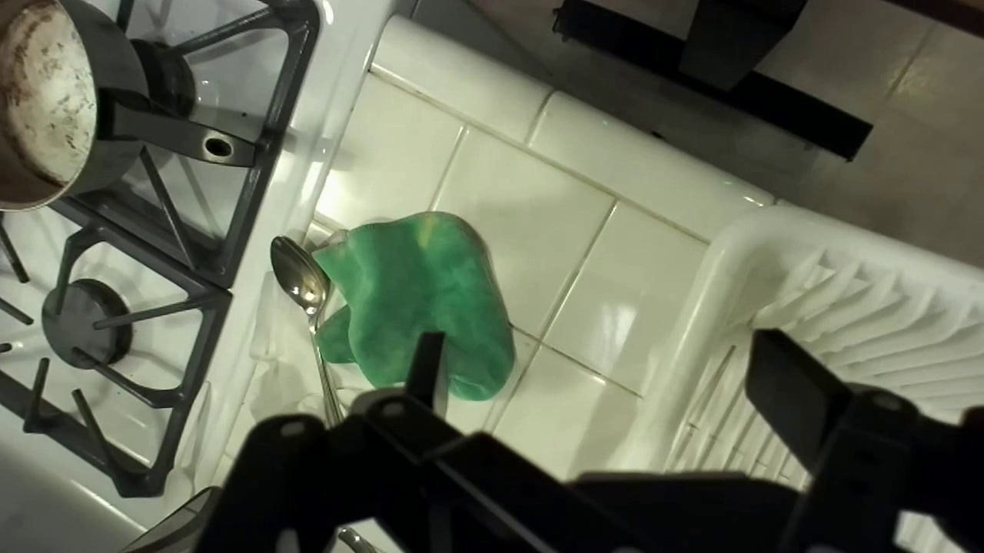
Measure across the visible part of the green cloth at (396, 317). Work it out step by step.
Actual size ≈ 13.5 cm
Endpoints: (317, 334), (502, 296)
Apparent size = √((502 − 317)² + (334 − 296)²) = 189 px
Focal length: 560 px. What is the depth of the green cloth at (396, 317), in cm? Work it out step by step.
Distance from the camera = focal length × actual size ÷ apparent size = 560 × 13.5 ÷ 189 = 40.0 cm
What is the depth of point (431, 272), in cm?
39.2
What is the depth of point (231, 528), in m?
0.085
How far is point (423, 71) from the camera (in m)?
0.374
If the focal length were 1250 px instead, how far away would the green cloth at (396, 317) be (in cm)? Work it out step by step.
Distance from the camera = focal length × actual size ÷ apparent size = 1250 × 13.5 ÷ 189 = 89.3 cm
